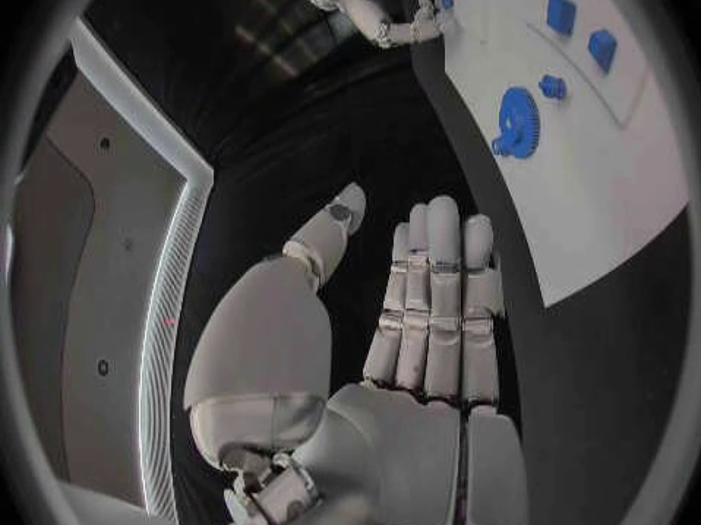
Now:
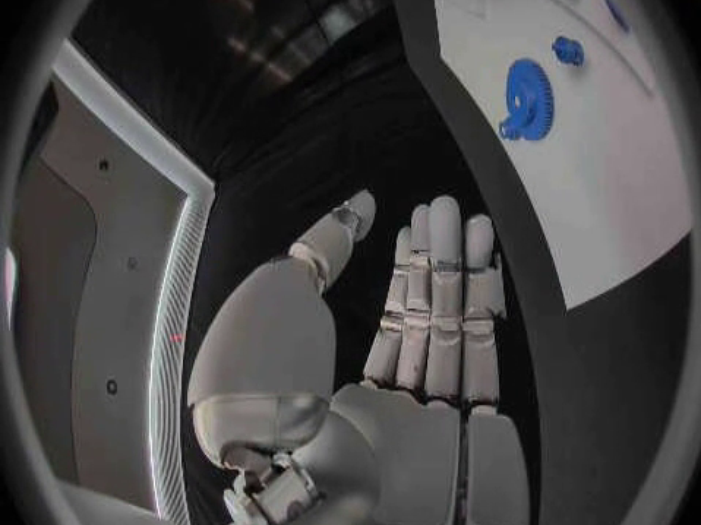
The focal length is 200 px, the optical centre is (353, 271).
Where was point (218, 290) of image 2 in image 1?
[214, 277]
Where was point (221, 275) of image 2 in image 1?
[217, 262]
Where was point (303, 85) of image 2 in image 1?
[308, 81]
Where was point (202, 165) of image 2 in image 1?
[203, 152]
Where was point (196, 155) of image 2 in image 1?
[197, 141]
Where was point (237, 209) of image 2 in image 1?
[236, 198]
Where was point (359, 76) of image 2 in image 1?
[363, 77]
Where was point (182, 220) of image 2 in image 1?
[180, 204]
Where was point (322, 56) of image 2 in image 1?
[329, 54]
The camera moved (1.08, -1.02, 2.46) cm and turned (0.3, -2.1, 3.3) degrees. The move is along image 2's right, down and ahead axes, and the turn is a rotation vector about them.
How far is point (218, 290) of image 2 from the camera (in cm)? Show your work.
Same point in image 1: (214, 277)
Lens distortion: too large to triangulate
Depth ≈ 103.8 cm
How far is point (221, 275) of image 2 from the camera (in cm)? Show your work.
Same point in image 1: (217, 262)
Lens distortion: too large to triangulate
Depth ≈ 106.9 cm
